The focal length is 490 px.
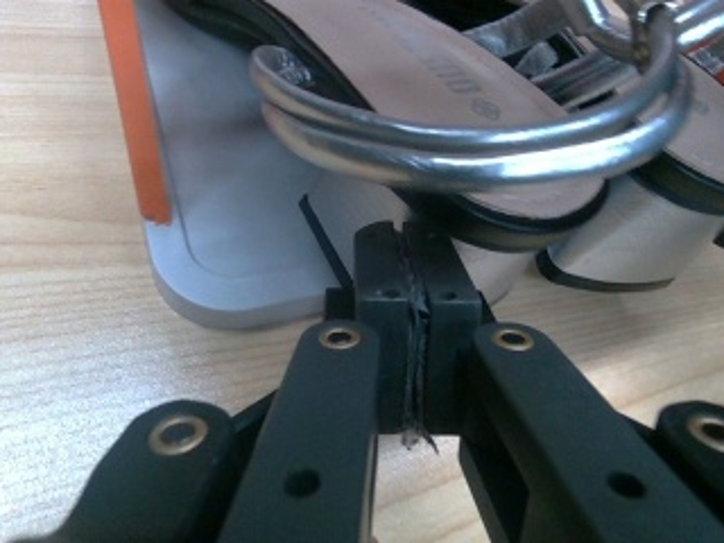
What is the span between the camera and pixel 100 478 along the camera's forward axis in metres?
0.053

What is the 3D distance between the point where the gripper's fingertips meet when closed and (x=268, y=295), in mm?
39

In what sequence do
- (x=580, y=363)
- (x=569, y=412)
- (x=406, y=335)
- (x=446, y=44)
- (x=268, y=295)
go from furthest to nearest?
(x=580, y=363) → (x=268, y=295) → (x=446, y=44) → (x=406, y=335) → (x=569, y=412)

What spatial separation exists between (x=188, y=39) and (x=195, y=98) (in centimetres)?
2.7

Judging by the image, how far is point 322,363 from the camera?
70mm

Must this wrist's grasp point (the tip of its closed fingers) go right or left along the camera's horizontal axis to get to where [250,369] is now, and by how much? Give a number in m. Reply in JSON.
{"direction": "left", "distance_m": 0.035}

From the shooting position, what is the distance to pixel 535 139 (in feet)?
0.224

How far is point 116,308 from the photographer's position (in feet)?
0.418

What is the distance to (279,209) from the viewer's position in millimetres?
144

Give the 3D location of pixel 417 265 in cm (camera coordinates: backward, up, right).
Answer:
(-9.1, 0.1, 1.0)

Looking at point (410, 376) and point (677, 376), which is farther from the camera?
point (677, 376)

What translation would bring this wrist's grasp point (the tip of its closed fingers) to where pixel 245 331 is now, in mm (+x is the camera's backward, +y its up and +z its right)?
(-26, -21, -37)

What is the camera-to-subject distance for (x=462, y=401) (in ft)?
0.269

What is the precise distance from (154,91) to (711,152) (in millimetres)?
155

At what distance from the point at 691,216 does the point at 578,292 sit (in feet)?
0.172

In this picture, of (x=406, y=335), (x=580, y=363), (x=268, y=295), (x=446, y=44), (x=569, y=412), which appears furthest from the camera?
(x=580, y=363)

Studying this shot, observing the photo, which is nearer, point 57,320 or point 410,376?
point 410,376

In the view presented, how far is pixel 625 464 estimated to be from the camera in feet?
0.169

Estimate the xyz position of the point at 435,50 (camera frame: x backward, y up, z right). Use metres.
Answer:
(-0.100, 0.045, 0.015)

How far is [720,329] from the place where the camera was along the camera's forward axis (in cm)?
18.1

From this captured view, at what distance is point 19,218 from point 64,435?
0.200 feet

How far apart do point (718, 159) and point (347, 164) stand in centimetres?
9.9

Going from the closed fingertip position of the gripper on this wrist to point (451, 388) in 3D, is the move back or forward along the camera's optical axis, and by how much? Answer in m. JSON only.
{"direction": "back", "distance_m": 0.025}

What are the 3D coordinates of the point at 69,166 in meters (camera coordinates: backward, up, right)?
(-0.143, 0.031, -0.085)

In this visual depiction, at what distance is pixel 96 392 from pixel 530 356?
10.1 centimetres

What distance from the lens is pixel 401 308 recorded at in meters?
0.081

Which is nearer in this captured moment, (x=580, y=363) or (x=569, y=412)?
(x=569, y=412)
